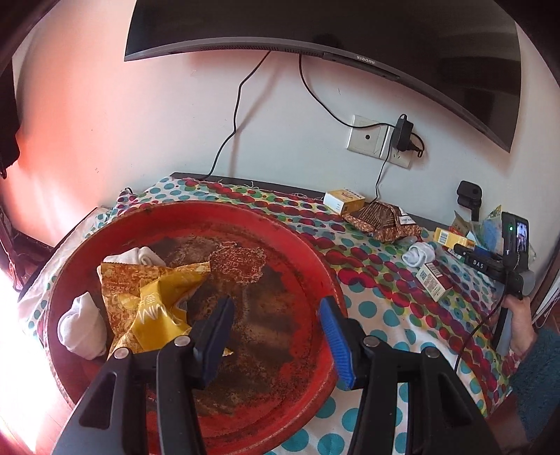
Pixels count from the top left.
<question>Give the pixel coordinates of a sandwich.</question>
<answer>I can't answer that: there isn't a sandwich in the photo.</answer>
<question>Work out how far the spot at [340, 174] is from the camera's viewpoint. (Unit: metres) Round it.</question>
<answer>About 0.47 metres.</answer>
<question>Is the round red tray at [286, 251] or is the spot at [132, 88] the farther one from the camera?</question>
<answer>The spot at [132, 88].</answer>
